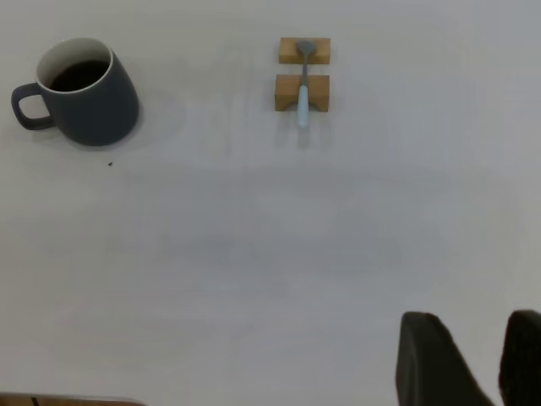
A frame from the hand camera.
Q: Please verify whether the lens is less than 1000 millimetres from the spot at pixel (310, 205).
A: yes
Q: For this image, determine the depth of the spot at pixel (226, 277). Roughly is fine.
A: About 506 millimetres from the camera.
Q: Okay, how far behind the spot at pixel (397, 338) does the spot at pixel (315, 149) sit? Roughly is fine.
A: That's about 95 millimetres.
